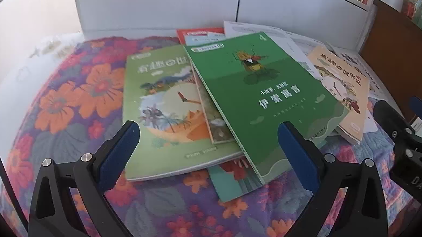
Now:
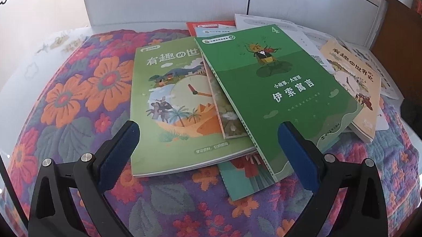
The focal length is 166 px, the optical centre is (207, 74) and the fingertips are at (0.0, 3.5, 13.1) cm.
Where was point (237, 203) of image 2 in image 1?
[227, 205]
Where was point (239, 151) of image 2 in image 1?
[227, 155]
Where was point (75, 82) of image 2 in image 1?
[68, 89]
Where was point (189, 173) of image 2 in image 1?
[180, 177]
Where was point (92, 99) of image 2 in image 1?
[85, 106]
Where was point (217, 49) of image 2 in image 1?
[205, 58]
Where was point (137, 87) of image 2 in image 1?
[128, 94]
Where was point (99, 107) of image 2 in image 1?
[92, 114]
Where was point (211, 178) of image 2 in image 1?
[202, 181]
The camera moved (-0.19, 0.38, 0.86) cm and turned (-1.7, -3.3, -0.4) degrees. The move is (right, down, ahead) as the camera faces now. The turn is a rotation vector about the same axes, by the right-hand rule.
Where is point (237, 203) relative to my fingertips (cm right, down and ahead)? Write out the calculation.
Match in image 1: (227, 205)
Lens distortion: too large to triangulate
Depth by eye ~ 11.9 cm
Right of the camera ~ 2.8 cm
Down from the camera ~ 12.1 cm
From the fingertips = (right, down, depth) - fingertips = (2.8, 12.1, 11.9) - (0.0, 3.5, 13.1) = (2.8, 8.6, -1.2) cm
Between the fingers? no
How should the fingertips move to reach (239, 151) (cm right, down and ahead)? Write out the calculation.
Match in image 1: (227, 155)
Lens distortion: small
Without the rotation = (227, 155) rotated by (1.7, 3.3, 0.4) degrees = (236, 150)
Shift in x = 236 - 239 = -3 px, too small to triangulate
Depth by eye ~ 14.3 cm
Right of the camera ~ 3.0 cm
Down from the camera ~ 7.3 cm
From the fingertips = (right, down, depth) - fingertips = (3.0, 7.3, 14.3) - (0.0, 3.5, 13.1) = (3.0, 3.8, 1.2) cm
Between the fingers? no
